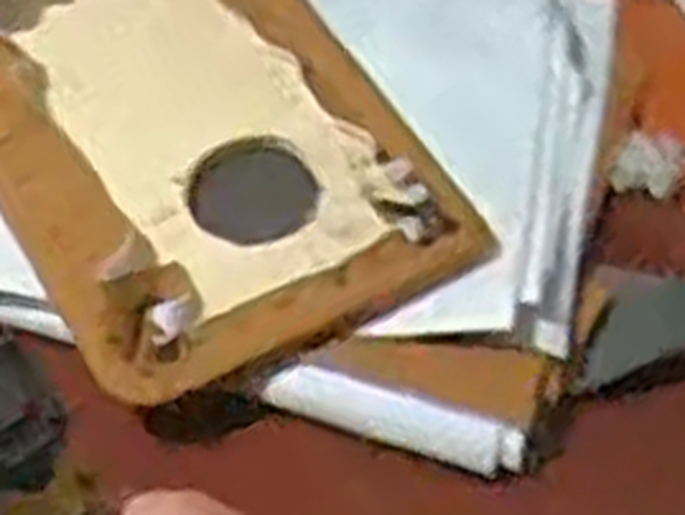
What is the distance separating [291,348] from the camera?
913 millimetres

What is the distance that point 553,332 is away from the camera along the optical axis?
93.5 cm

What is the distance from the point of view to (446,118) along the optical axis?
103.5 centimetres

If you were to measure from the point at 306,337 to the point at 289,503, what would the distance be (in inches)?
3.83

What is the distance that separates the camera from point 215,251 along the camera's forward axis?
0.937m

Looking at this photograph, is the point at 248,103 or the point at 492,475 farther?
the point at 248,103

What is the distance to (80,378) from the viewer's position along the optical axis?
35.60 inches

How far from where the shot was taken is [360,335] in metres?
0.915

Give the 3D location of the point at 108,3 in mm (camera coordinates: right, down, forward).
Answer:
(-163, -177, 1071)

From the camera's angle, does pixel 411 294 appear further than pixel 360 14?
No

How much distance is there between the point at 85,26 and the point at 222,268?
0.239 metres

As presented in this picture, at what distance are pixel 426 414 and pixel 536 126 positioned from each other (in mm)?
220

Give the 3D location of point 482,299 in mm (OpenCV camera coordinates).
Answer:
(81, 25, 923)

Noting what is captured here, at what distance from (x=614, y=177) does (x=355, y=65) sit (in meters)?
0.184

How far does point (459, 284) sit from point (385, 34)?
9.30 inches

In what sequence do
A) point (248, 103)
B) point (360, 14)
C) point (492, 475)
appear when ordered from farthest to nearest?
point (360, 14), point (248, 103), point (492, 475)

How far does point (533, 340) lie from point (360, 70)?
0.229 metres

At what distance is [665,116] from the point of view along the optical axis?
41.23 inches

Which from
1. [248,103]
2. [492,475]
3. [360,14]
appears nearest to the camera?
[492,475]

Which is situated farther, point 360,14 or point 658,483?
point 360,14

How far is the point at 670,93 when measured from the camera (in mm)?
1047

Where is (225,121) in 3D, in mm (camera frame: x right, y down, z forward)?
(-76, -88, 996)

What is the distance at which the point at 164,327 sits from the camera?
0.900m
